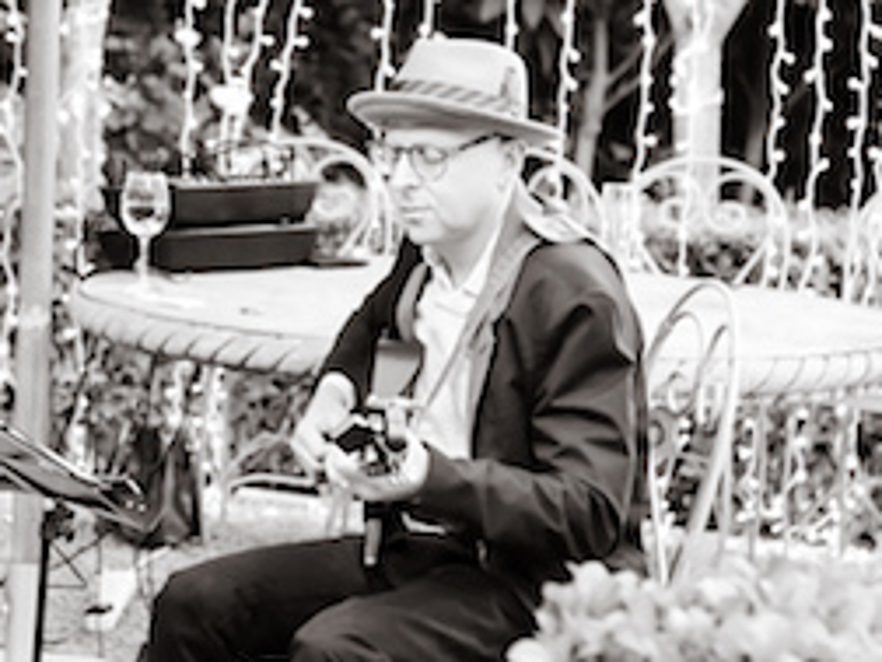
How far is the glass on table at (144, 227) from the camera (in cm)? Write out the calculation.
Endpoints: (143, 170), (143, 278)
Real size ≈ 20.5 cm
Size in the image = 278 - 170 = 108 px
Focal length ≈ 2450 px
Distance = focal length * real size / size in the image = 2450 * 20.5 / 108 = 465.0 cm
